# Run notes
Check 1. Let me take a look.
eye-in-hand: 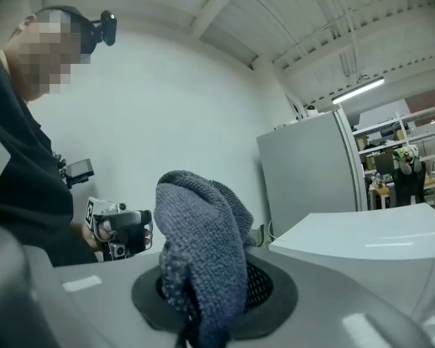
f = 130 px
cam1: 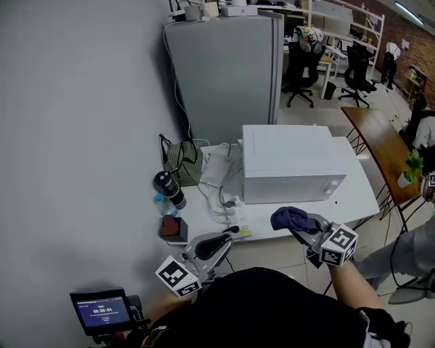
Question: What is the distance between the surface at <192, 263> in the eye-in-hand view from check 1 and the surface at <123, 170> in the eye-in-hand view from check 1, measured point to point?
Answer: 57.8 cm.

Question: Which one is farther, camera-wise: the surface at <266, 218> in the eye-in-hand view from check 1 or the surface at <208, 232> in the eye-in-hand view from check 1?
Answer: The surface at <266, 218> in the eye-in-hand view from check 1.

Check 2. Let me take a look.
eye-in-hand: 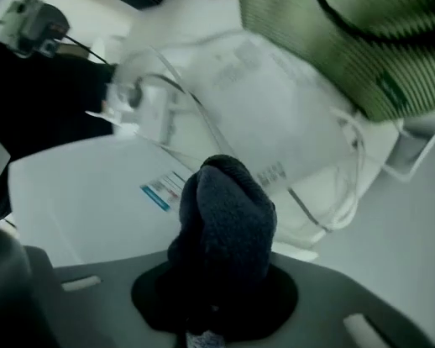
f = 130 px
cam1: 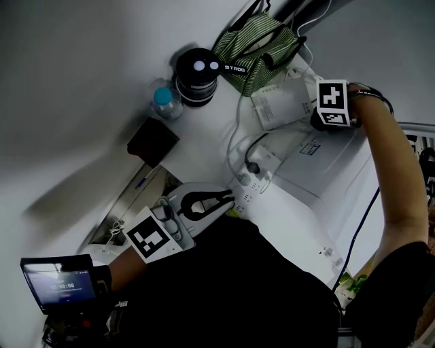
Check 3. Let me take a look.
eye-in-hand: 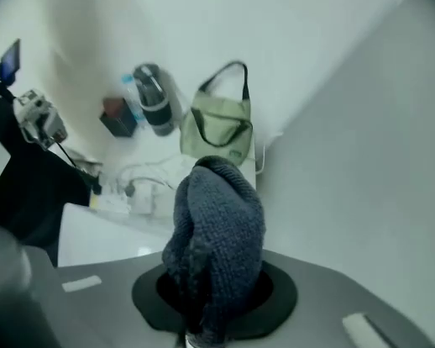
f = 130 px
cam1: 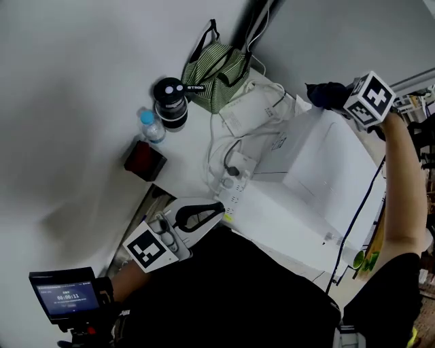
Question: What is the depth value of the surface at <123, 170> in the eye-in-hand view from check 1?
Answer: 47.8 cm.

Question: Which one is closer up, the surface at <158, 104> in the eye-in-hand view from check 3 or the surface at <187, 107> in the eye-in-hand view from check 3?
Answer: The surface at <158, 104> in the eye-in-hand view from check 3.

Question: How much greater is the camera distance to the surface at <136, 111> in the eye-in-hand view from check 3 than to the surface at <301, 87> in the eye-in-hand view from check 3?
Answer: 9.9 cm.

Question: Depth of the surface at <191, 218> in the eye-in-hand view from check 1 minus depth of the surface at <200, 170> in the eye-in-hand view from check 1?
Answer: -60.5 cm.

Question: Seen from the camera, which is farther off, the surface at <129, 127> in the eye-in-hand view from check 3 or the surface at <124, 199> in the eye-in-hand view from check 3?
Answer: The surface at <129, 127> in the eye-in-hand view from check 3.

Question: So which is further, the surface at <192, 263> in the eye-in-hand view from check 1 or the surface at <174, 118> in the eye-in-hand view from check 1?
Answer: The surface at <174, 118> in the eye-in-hand view from check 1.

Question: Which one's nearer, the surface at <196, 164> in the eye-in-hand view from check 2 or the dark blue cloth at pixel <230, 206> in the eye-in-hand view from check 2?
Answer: The dark blue cloth at pixel <230, 206> in the eye-in-hand view from check 2.

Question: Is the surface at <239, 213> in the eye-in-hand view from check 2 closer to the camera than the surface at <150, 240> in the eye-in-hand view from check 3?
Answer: Yes.

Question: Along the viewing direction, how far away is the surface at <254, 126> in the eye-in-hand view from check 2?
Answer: 16.5 cm.

